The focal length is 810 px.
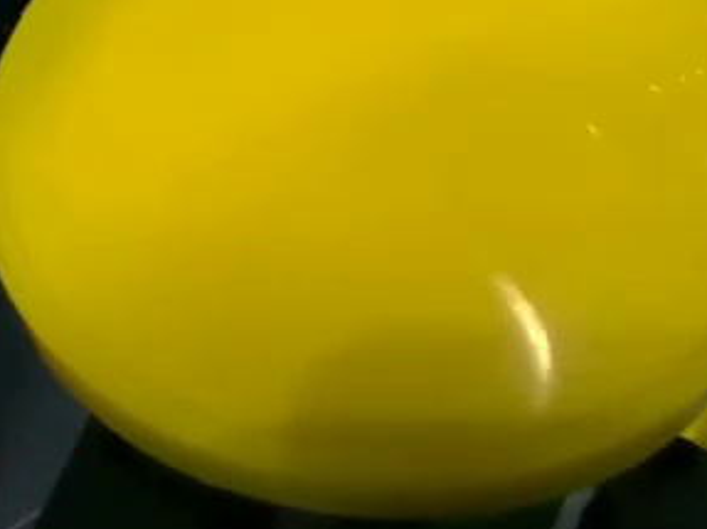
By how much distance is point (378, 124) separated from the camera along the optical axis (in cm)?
6.4

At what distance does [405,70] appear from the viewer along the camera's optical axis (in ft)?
0.22

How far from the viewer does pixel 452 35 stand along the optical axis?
0.07 m

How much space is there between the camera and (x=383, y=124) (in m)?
0.06

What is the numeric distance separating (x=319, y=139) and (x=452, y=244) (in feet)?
0.04

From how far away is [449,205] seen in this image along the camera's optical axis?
0.06 metres

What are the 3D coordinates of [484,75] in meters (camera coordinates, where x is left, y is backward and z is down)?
(-0.011, -0.066, -0.016)

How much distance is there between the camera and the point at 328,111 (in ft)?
0.21

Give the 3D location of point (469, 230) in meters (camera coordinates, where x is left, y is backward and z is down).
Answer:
(-0.009, -0.061, -0.003)

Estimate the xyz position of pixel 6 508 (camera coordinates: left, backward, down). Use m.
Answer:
(0.143, -0.325, 0.101)

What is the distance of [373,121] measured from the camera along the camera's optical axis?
6.4 cm

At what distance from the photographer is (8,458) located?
1.134 ft

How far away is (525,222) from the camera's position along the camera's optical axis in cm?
6.2
